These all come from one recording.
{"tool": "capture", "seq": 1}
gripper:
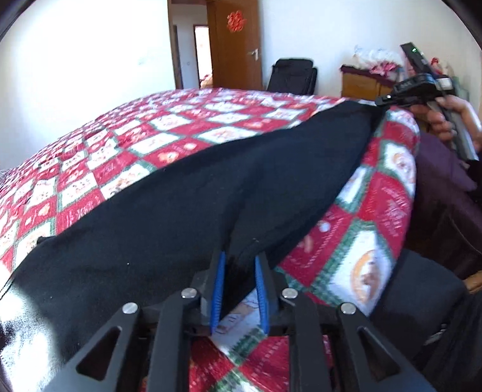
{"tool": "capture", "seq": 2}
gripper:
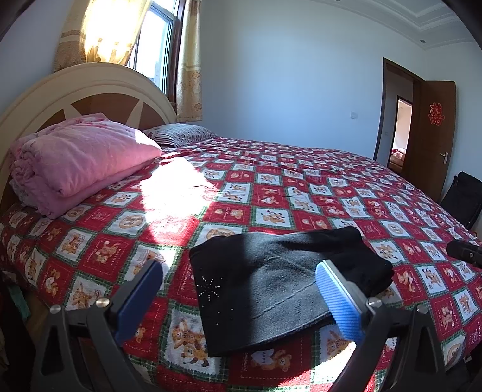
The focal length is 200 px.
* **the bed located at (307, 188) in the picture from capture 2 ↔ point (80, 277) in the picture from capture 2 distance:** 26.6 inches
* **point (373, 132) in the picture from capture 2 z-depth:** 84.3 inches
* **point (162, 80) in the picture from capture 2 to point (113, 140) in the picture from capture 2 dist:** 58.5 inches
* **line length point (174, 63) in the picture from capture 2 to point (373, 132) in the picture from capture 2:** 102.8 inches
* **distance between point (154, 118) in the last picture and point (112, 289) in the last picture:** 55.8 inches
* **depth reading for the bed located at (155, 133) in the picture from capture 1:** 15.5 inches
